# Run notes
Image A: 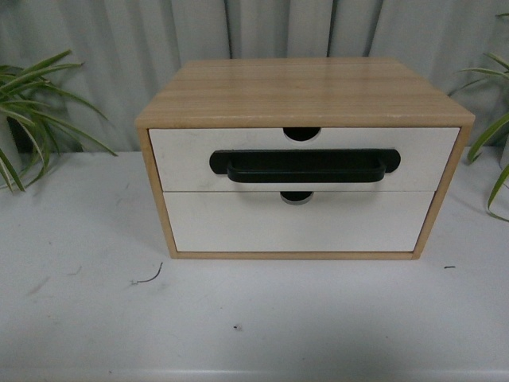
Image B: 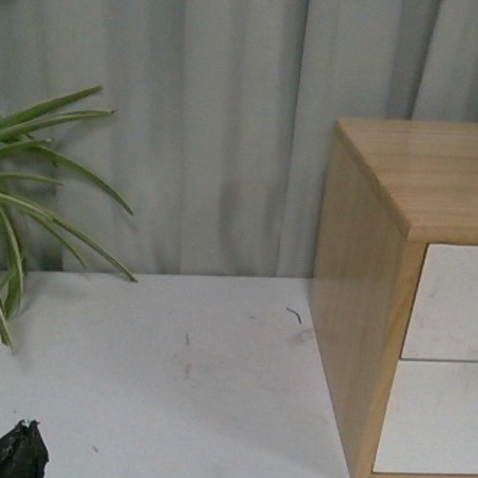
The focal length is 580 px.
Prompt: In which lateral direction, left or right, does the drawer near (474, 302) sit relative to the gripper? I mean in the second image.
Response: right

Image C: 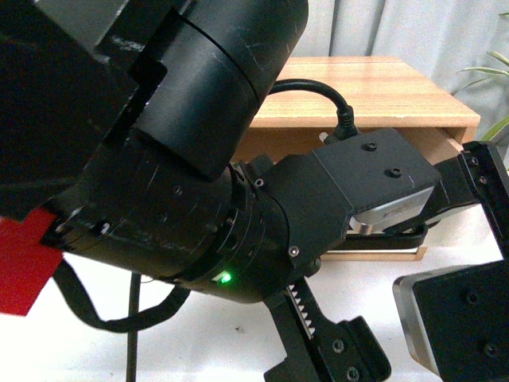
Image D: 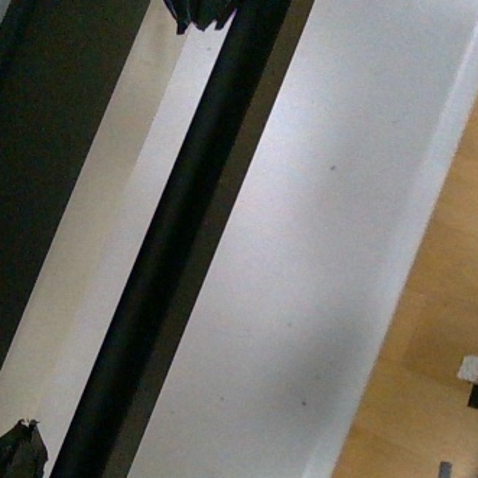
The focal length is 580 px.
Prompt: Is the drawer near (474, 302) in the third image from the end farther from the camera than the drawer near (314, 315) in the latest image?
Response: yep

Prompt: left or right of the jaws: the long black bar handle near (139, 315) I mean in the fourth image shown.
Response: left

